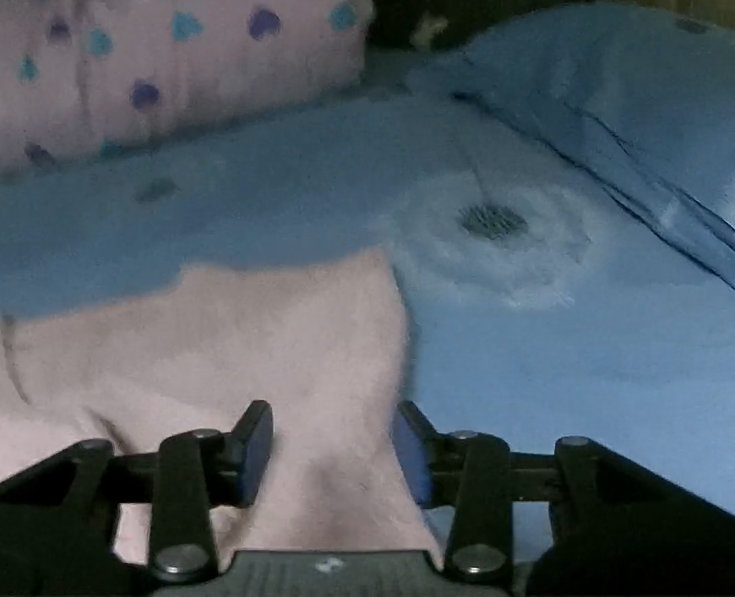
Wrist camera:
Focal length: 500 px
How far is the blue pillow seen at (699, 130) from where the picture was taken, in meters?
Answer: approx. 0.335 m
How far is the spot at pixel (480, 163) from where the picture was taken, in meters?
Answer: approx. 0.465 m
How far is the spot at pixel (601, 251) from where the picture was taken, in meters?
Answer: approx. 0.324 m
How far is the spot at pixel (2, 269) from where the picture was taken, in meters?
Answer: approx. 0.428 m
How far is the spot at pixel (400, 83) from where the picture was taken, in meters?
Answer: approx. 0.745 m
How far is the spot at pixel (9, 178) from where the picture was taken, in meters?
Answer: approx. 0.643 m
